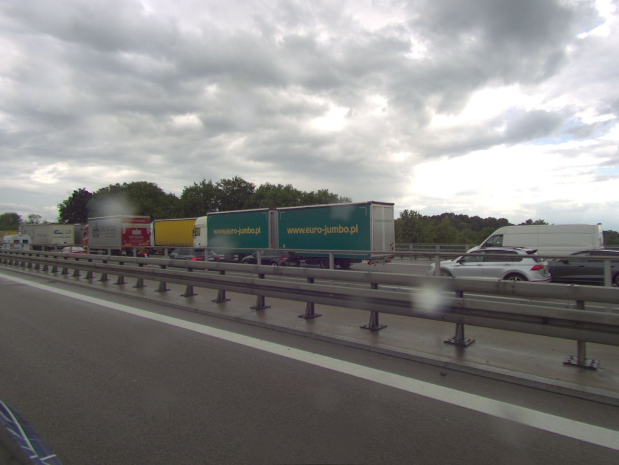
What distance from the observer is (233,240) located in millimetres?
30256

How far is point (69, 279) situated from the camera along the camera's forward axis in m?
13.9

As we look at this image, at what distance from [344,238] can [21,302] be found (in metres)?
16.2

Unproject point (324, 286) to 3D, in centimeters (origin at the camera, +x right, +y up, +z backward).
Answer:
(38, -136, -1005)

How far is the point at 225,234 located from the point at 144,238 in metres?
9.62

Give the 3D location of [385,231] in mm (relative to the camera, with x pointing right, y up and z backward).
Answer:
(4400, 50, -22191)

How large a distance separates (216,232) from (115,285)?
20.0 meters

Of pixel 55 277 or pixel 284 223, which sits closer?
pixel 55 277

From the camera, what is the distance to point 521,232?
20.2 meters

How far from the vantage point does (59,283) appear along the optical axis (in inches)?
527

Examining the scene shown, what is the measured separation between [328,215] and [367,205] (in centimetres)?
294

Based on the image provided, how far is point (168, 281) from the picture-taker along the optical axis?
9.39 meters

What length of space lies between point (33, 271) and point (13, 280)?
2806 mm

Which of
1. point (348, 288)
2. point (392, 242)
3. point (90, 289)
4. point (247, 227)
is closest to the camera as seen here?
point (348, 288)

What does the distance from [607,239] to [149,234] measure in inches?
1343

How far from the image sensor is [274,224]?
27427 mm

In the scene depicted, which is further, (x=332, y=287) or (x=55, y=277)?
(x=55, y=277)

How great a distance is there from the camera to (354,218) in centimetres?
2235

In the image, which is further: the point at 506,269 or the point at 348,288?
the point at 506,269

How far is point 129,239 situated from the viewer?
114 ft

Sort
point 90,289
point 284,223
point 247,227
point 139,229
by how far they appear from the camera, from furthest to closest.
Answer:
point 139,229 > point 247,227 > point 284,223 > point 90,289

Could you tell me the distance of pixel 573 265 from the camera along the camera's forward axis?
15.4 meters

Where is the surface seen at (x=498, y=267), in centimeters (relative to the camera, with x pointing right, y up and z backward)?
(683, -123, -1372)
